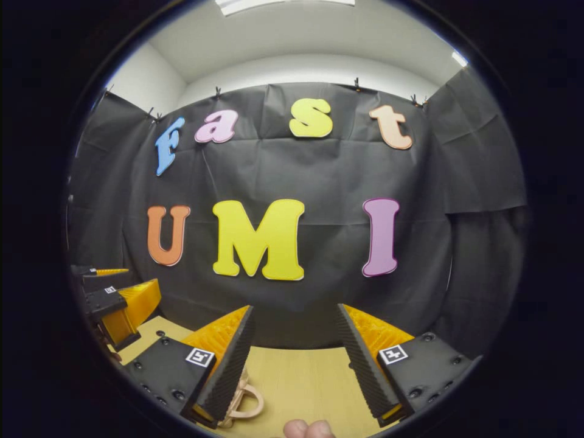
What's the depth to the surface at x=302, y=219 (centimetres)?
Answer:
73.6 cm
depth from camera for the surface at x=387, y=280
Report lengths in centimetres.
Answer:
69.2 cm
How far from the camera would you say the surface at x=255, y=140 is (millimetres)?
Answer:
805 mm
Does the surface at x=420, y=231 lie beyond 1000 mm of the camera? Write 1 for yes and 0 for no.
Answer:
0
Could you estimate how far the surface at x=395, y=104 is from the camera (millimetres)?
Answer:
791 mm
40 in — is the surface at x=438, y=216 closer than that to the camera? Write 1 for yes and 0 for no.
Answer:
1
